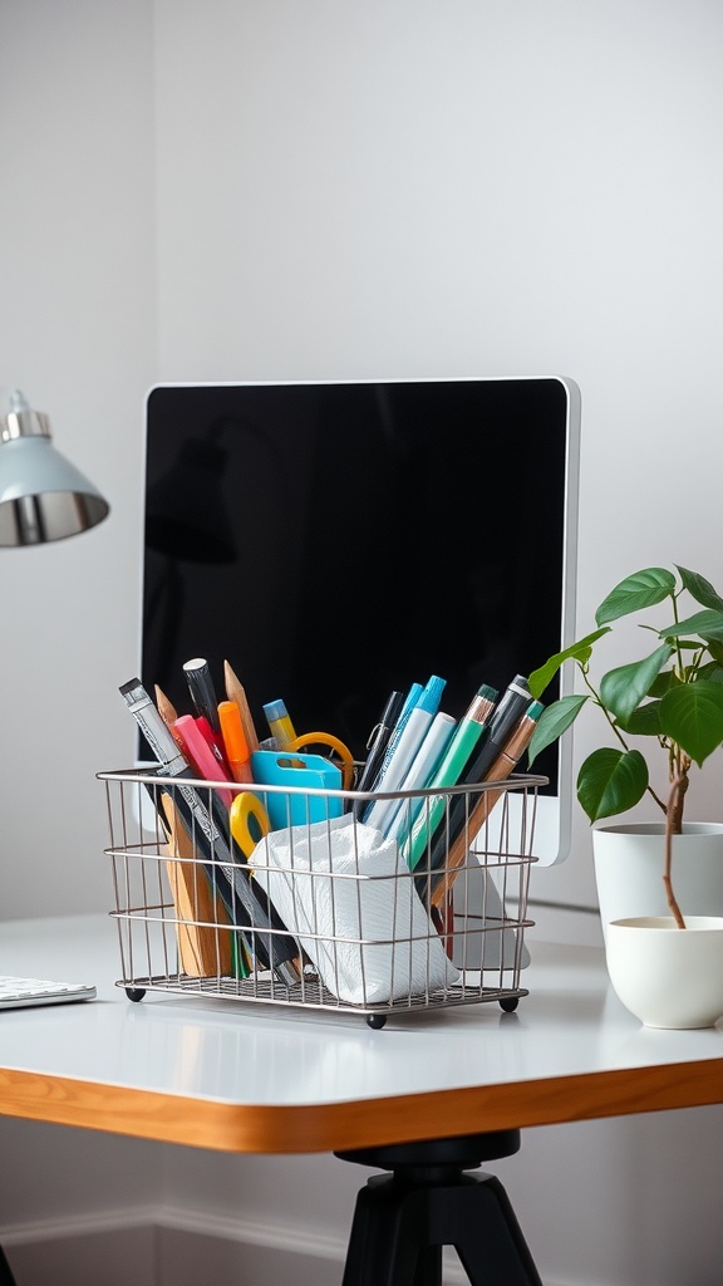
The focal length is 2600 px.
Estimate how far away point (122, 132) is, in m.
3.01
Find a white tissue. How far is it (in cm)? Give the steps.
Location: (354, 909)
Endpoints: (281, 833), (426, 992)
Size in the image = √((426 - 281)² + (992 - 833)²) = 215 px
Real size ≈ 15.9 cm
Depth = focal length · real size / size in the image = 2600 · 15.9 / 215 = 192.3 cm
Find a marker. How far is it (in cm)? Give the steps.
Location: (217, 847)
Endpoints: (131, 680), (293, 982)
Size in the image = √((293 - 131)² + (982 - 680)²) = 343 px
Real size ≈ 26.8 cm
Depth = focal length · real size / size in the image = 2600 · 26.8 / 343 = 203.1 cm
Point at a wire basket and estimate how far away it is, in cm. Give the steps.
Location: (321, 893)
Endpoints: (113, 886), (526, 904)
Size in the image = √((526 - 113)² + (904 - 886)²) = 413 px
Real size ≈ 31.9 cm
Depth = focal length · real size / size in the image = 2600 · 31.9 / 413 = 200.8 cm
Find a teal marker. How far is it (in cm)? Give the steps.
Location: (447, 775)
Endpoints: (406, 860), (491, 688)
Size in the image = √((491 - 406)² + (860 - 688)²) = 192 px
Real size ≈ 14.6 cm
Depth = focal length · real size / size in the image = 2600 · 14.6 / 192 = 197.7 cm
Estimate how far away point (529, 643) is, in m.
2.20
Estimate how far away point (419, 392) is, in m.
2.29
